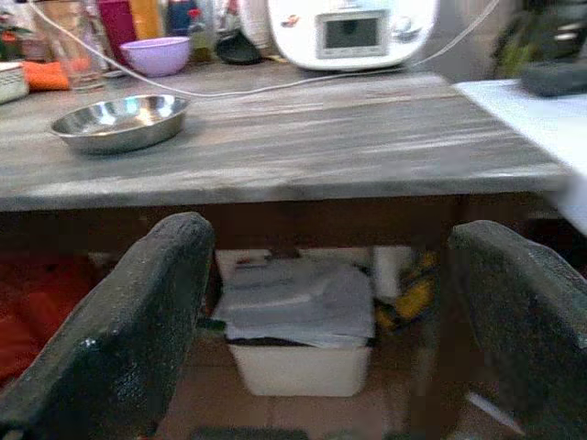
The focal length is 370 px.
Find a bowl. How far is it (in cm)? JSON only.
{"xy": [119, 121], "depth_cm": 47.5}
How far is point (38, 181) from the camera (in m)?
0.360
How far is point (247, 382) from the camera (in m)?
0.936
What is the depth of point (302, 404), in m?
0.910
